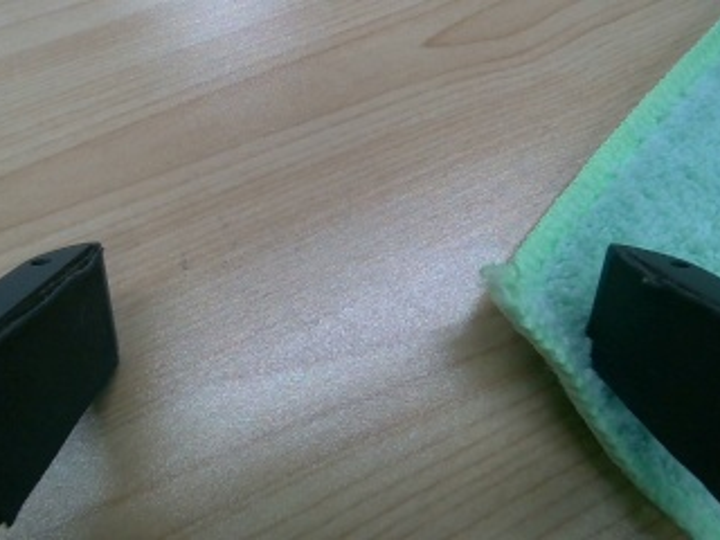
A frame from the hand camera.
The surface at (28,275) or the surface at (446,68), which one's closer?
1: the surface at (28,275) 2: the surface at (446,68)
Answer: 1
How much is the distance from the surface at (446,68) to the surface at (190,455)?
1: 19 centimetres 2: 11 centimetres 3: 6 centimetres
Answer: 2
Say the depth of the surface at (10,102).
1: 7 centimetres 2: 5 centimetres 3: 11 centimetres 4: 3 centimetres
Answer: 3
